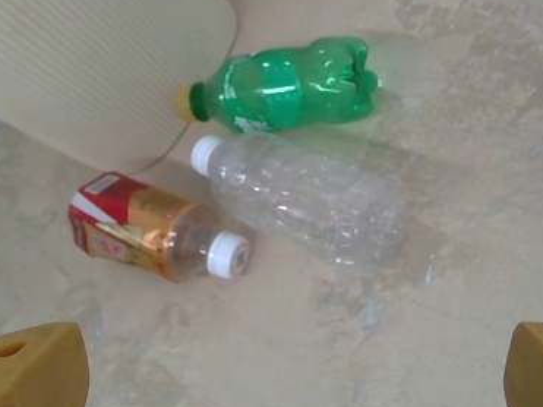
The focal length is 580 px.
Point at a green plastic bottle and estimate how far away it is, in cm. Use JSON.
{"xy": [287, 87], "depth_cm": 40.7}
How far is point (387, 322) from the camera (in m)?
0.34
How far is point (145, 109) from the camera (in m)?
0.47
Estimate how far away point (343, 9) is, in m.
0.49
